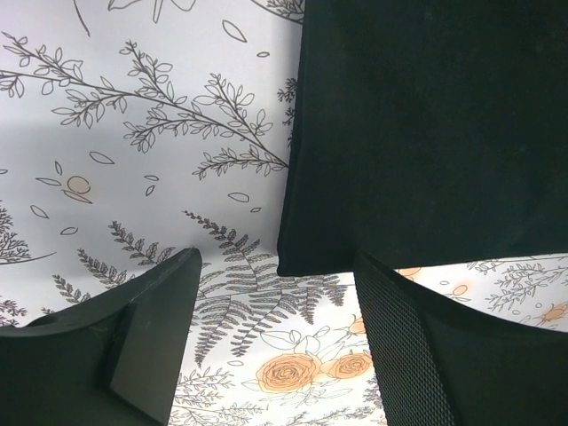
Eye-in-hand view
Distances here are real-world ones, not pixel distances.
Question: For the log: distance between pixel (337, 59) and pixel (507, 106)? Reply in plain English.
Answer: The estimated distance from pixel (507, 106) to pixel (337, 59) is 3 inches.

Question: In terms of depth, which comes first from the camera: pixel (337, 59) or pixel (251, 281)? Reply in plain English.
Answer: Weighing pixel (337, 59) against pixel (251, 281) for camera distance, the nearer is pixel (337, 59).

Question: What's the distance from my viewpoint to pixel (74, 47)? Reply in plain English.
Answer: From where the picture was taken, pixel (74, 47) is about 4 inches away.

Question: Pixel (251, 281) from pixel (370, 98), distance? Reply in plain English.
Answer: The distance separating pixel (251, 281) and pixel (370, 98) is roughly 4 inches.

